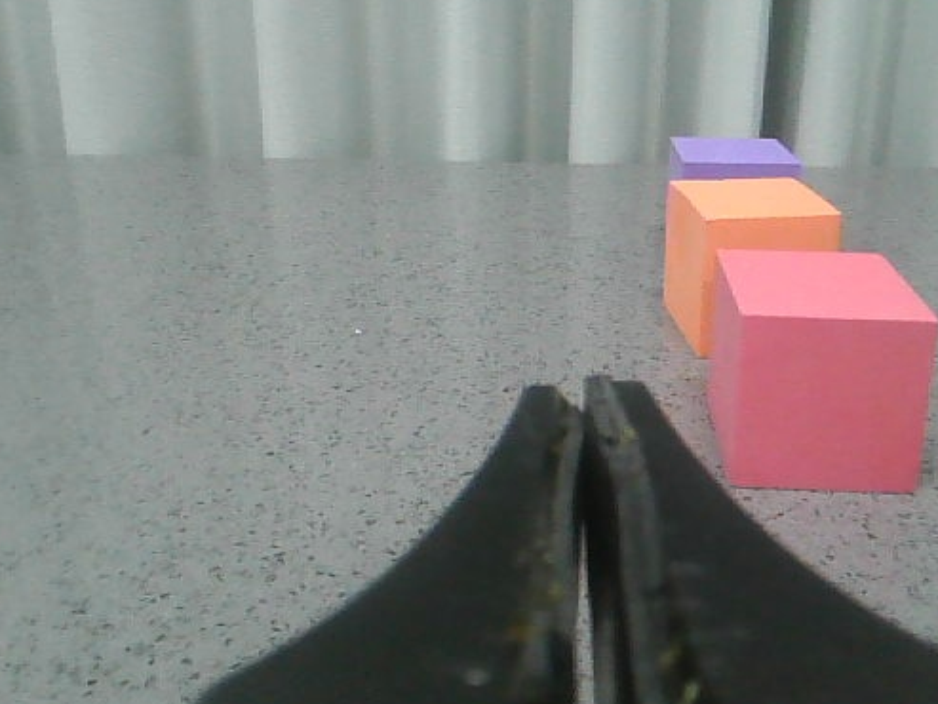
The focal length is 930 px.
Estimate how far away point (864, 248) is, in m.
0.534
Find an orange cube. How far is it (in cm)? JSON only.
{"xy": [754, 214], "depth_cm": 38.1}
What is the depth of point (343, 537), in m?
0.271
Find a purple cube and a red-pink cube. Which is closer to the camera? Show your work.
Purple cube: at (699, 156), depth ≈ 48.2 cm
Red-pink cube: at (826, 341), depth ≈ 28.3 cm
Depths: 28.3 < 48.2
Answer: red-pink cube
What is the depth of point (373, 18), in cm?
70.4
